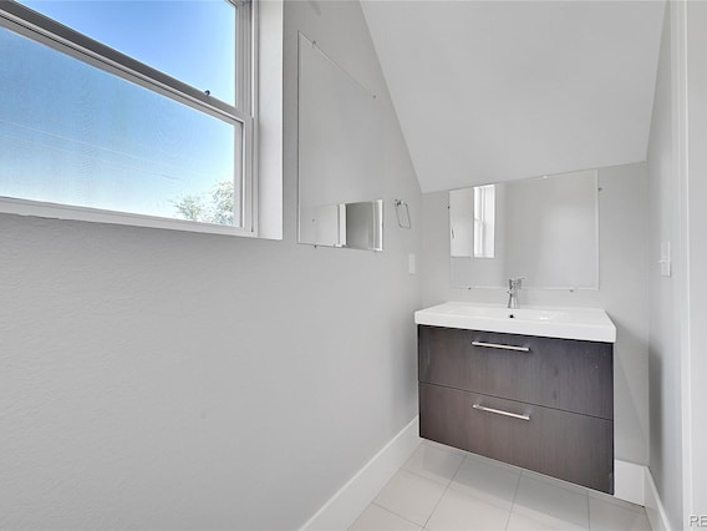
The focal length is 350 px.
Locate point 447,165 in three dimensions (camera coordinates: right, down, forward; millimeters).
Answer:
(599, -634, 2204)

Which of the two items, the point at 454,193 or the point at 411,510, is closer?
the point at 411,510

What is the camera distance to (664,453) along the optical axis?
1370mm

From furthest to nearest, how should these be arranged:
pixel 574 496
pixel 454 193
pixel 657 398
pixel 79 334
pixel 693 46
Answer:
1. pixel 454 193
2. pixel 574 496
3. pixel 657 398
4. pixel 693 46
5. pixel 79 334

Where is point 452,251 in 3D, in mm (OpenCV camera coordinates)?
(655, -94, 2289)

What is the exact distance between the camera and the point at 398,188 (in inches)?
84.1

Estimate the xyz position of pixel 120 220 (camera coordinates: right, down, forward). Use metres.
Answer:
(-0.59, -0.12, 0.93)

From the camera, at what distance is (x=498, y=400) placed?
5.62ft

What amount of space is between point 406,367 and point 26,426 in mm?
1790

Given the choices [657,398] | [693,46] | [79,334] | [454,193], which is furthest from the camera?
[454,193]

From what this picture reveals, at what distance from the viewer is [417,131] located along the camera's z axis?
7.03ft

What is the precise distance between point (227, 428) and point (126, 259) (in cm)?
60

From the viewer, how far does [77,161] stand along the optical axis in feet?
2.89

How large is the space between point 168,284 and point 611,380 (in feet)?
5.60

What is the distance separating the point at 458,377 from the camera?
1837 millimetres

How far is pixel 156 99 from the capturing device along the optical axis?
1.05 m

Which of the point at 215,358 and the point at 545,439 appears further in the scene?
the point at 545,439

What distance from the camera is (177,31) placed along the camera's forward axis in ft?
3.71

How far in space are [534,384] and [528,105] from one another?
139cm

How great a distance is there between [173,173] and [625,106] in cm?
196

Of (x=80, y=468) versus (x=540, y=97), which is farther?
(x=540, y=97)

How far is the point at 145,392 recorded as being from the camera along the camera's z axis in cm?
93

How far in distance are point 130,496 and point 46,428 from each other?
0.91 ft
